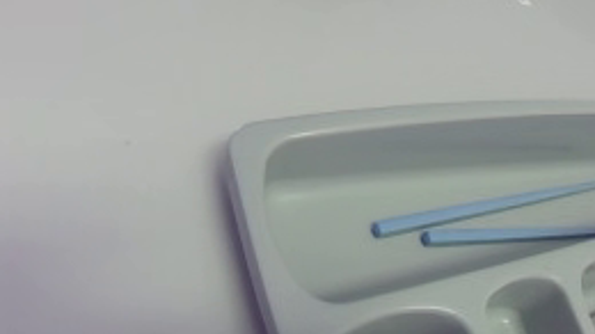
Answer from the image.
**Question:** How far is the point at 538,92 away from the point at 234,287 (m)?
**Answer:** Roughly 0.267 m.

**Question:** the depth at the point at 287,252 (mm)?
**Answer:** Roughly 220 mm.

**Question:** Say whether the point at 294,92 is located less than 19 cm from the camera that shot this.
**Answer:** No.

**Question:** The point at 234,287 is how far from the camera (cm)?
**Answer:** Roughly 20.6 cm.

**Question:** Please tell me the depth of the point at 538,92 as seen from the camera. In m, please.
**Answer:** Roughly 0.349 m.

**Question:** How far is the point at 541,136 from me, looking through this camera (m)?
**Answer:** Roughly 0.267 m.

